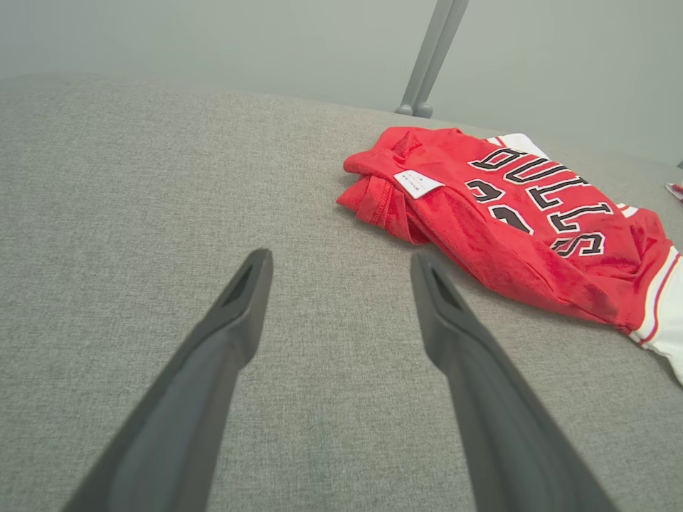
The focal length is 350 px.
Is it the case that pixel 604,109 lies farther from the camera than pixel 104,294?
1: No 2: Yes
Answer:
2
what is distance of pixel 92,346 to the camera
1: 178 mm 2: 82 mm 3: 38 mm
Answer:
1
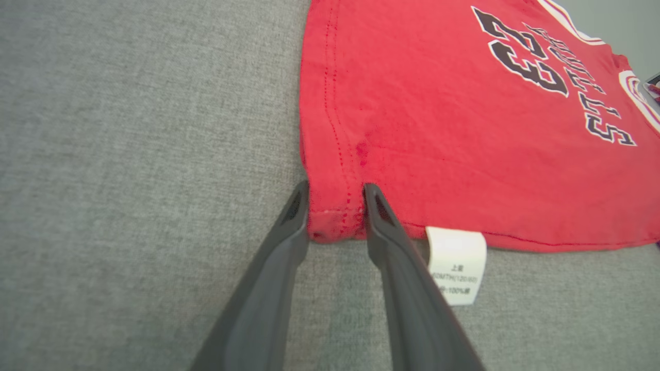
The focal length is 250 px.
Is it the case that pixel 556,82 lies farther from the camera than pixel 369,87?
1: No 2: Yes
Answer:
2
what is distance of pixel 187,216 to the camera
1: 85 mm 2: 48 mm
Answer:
1
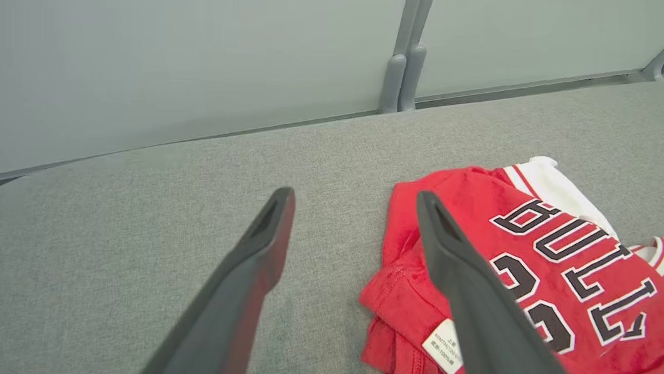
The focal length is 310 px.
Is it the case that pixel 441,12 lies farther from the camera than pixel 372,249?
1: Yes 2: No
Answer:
1
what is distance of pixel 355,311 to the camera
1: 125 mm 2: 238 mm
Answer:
2
